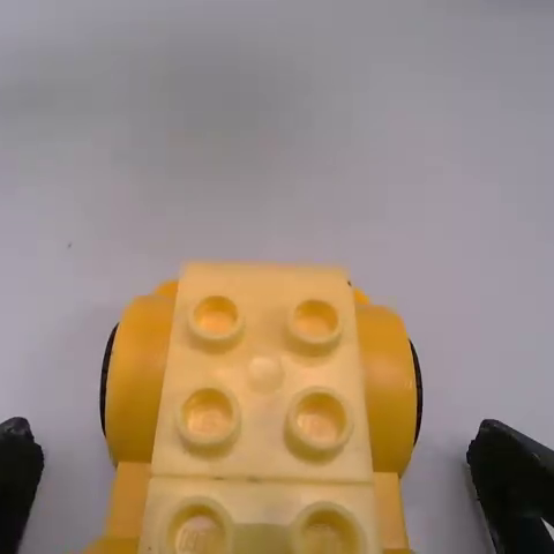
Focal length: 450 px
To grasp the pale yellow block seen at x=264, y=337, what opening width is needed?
3.1 cm
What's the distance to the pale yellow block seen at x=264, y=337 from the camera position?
7.5 cm
